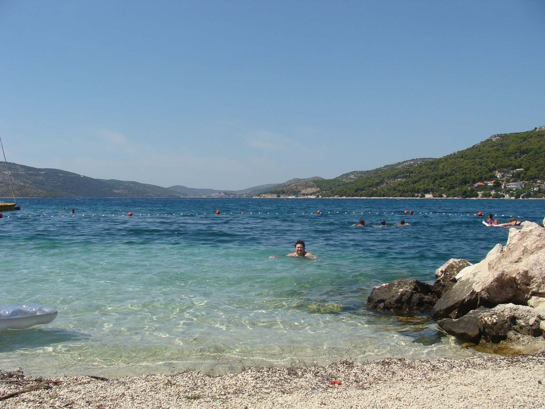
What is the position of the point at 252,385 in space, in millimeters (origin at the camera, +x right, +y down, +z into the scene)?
(-229, 2086, 4180)

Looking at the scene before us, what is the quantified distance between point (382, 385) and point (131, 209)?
5938 cm

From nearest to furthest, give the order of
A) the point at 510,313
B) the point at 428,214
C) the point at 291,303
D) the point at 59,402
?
the point at 59,402 < the point at 510,313 < the point at 291,303 < the point at 428,214

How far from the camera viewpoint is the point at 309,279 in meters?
10.3

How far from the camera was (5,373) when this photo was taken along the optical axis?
4469mm

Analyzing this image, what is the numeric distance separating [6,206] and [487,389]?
48722 millimetres

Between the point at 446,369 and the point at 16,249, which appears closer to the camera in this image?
the point at 446,369

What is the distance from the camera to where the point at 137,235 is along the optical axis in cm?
2097

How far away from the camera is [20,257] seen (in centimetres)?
1316

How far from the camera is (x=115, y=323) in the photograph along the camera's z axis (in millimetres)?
6664

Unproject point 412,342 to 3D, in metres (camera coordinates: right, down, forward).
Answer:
(2.24, 2.20, 5.81)

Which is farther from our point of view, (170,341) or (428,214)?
(428,214)

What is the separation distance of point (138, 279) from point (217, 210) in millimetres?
47871

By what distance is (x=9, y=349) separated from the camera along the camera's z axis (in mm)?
5332

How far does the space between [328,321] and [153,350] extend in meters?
3.19

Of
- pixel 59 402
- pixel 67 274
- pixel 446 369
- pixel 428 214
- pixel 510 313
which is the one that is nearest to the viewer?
pixel 59 402

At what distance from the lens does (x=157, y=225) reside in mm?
28969

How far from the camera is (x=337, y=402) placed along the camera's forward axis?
12.2 feet

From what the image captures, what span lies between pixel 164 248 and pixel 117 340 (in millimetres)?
10438

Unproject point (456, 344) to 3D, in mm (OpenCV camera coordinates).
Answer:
(2868, 2178, 5660)

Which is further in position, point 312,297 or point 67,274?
point 67,274

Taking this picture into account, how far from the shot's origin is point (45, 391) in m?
3.97

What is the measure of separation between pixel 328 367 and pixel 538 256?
4468 millimetres
